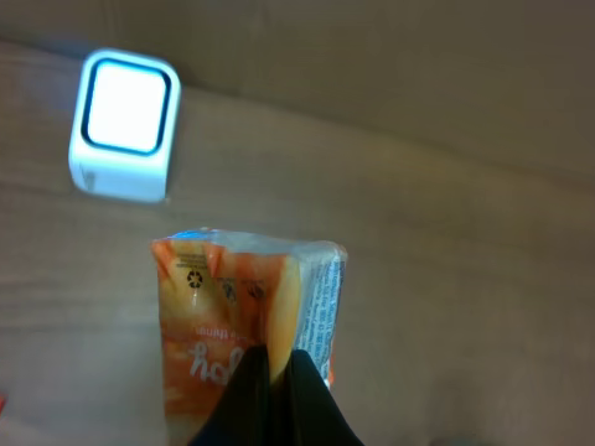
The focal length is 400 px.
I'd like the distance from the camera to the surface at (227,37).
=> around 41.5 cm
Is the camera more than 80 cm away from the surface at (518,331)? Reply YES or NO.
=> NO
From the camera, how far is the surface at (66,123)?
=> around 42.4 cm
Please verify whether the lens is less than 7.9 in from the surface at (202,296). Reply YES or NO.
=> YES
